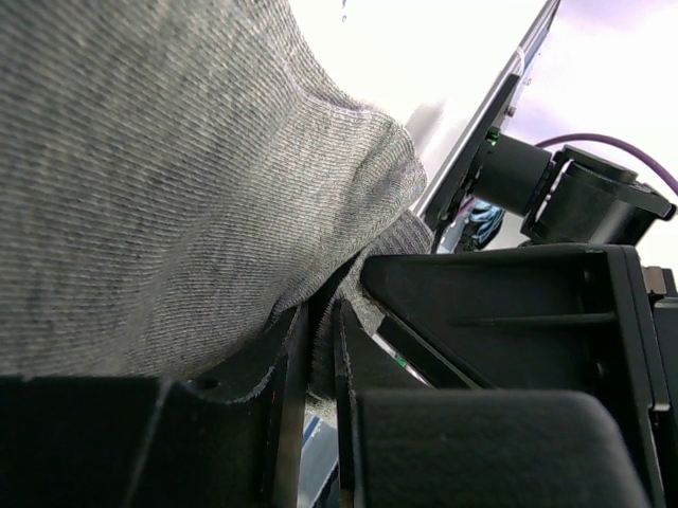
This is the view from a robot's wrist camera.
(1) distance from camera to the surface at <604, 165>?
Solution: 332 mm
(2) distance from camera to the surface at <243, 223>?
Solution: 89 mm
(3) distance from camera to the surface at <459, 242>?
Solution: 919 mm
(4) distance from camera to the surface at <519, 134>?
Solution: 683 mm
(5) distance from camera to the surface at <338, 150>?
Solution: 114 mm
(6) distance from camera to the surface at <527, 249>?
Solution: 136 mm
